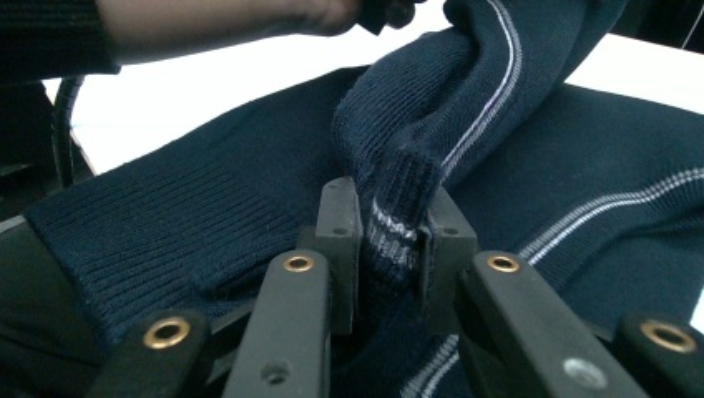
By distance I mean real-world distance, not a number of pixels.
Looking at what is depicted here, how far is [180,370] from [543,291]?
6.0 centimetres

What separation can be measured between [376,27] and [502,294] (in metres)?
0.182

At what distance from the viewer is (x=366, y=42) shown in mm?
404

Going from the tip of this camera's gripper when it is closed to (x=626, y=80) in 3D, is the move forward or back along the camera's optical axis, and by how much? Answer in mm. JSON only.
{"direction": "forward", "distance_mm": 215}

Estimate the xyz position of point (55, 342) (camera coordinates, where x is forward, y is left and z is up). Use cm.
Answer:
(20.4, 16.9, -8.2)

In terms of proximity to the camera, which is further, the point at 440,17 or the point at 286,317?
the point at 440,17

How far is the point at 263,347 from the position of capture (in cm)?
5.2

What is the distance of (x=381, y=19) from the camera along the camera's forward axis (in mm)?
199

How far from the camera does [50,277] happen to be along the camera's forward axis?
23.5 cm

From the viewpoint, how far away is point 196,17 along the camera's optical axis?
0.404 ft

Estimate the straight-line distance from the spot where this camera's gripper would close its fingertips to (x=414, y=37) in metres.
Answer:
0.361

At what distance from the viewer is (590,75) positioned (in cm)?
33.6

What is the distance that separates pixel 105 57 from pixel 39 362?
183 mm

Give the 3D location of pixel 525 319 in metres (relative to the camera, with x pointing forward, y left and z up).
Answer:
(0.056, -0.027, -0.019)

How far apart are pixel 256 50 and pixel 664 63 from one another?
1.356 ft

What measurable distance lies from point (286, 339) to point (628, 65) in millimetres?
440

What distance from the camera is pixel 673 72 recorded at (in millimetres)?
341

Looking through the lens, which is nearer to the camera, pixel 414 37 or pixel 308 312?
pixel 308 312

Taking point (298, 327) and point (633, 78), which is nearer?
point (298, 327)

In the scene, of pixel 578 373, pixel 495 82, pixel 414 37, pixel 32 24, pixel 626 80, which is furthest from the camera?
pixel 414 37

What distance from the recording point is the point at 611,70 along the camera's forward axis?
344 mm

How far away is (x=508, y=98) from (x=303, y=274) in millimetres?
120

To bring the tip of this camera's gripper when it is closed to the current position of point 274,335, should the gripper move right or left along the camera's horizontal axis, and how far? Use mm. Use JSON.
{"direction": "left", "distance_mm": 20}

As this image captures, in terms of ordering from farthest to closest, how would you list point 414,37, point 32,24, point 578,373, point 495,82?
point 414,37 > point 495,82 > point 32,24 > point 578,373

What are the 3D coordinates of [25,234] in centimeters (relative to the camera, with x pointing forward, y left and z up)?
(26.3, 23.9, -2.7)

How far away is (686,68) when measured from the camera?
0.348 m

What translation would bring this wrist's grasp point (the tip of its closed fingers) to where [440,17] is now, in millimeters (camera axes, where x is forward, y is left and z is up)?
(355, -107, 242)
